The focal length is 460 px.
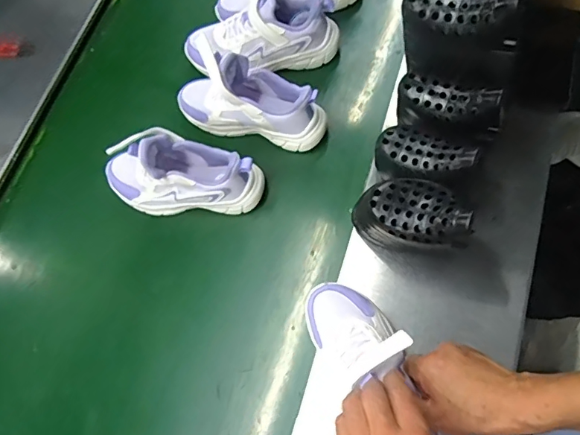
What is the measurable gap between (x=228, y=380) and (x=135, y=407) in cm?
13.0

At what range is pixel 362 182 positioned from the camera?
66.8cm

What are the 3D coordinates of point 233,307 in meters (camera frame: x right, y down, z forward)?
(-0.081, 0.130, 0.673)

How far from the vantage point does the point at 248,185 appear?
657mm

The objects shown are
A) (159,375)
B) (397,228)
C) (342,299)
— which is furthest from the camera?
(159,375)

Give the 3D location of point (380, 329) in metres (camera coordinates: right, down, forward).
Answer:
(0.107, 0.131, 0.532)

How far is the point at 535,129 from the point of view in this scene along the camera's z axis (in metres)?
0.616

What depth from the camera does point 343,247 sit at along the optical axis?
61.8cm

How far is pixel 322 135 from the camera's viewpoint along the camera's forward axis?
692 millimetres

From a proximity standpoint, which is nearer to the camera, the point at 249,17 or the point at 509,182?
the point at 509,182

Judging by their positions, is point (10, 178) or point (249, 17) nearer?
point (249, 17)

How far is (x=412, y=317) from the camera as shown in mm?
580

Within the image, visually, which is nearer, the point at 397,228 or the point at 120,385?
the point at 397,228

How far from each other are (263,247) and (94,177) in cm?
29.7

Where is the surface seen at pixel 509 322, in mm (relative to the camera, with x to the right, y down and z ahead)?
(272, 130, 552)

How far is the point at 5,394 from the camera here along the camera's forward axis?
0.682 m

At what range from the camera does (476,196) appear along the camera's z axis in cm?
60.3

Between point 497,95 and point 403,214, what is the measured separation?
0.600ft

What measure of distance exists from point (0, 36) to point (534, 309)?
110.0 cm

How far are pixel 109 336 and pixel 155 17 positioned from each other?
58.2 cm

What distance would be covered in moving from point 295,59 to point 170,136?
0.817 ft

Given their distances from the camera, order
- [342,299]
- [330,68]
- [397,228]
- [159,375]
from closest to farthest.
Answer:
[397,228], [342,299], [159,375], [330,68]

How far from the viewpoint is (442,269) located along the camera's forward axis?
59.0 cm
